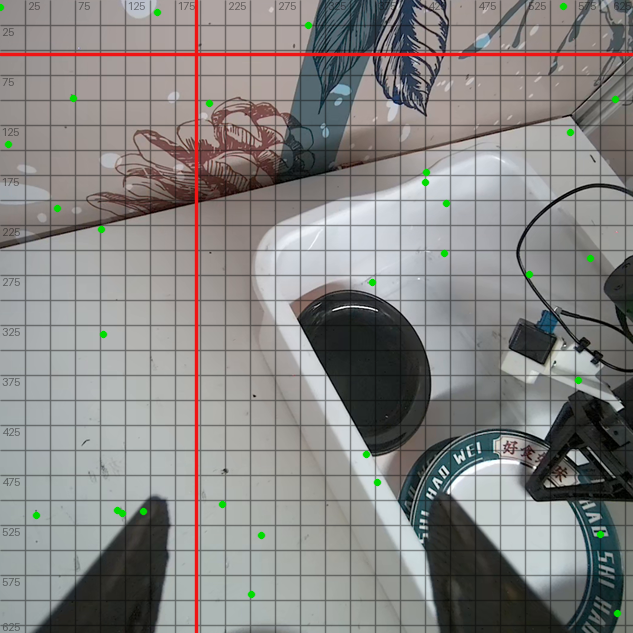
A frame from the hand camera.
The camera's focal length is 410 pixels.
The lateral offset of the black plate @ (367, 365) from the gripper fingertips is 7 cm right.
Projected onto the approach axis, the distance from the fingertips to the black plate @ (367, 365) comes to 27 cm.
